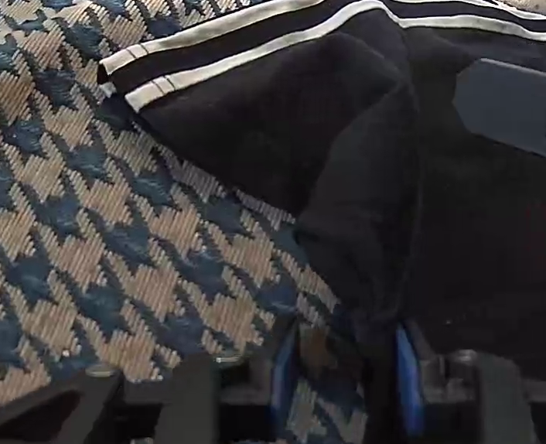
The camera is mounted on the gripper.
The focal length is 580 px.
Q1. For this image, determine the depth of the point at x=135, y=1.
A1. 213 mm.

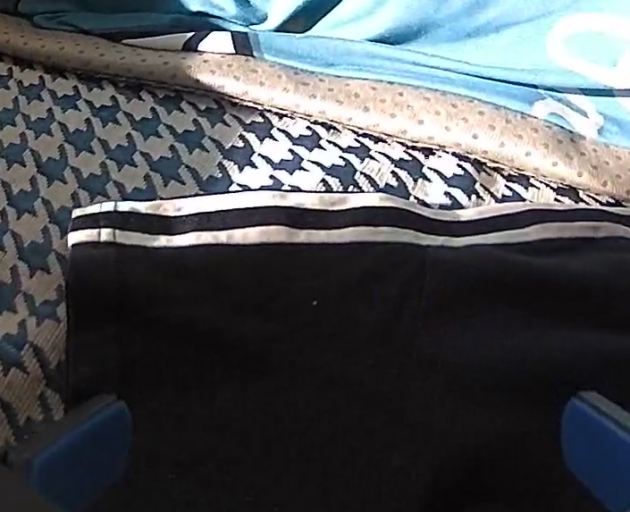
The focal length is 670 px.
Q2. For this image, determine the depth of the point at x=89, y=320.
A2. 220 mm.

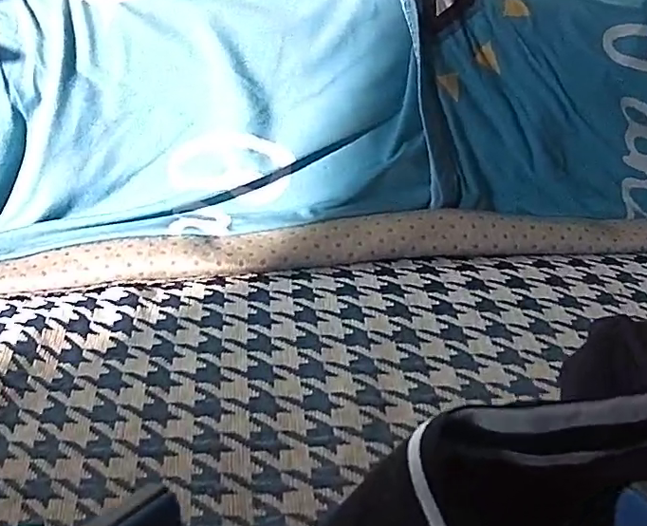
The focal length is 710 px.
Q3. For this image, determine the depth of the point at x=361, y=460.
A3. 290 mm.

